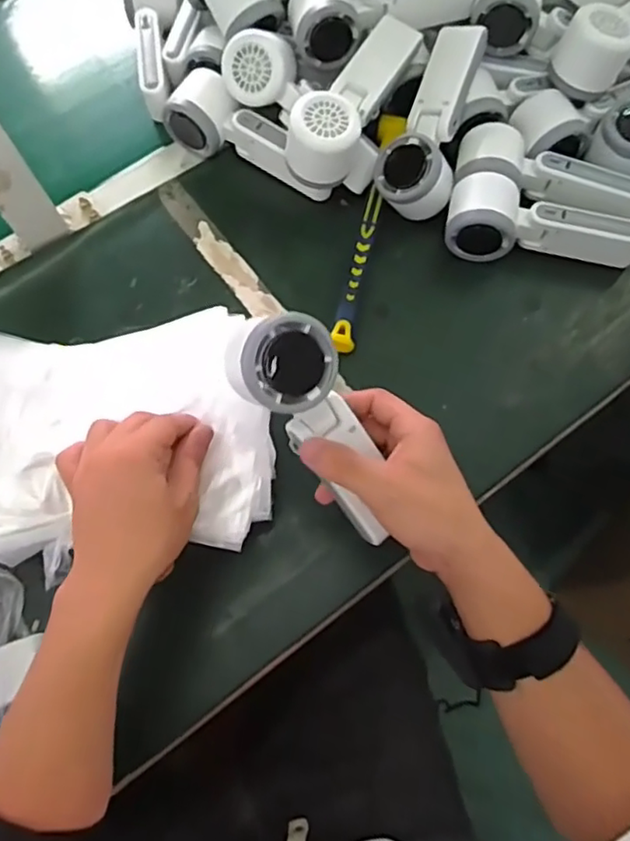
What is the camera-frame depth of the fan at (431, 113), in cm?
53.5
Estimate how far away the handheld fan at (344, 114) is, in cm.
52.5
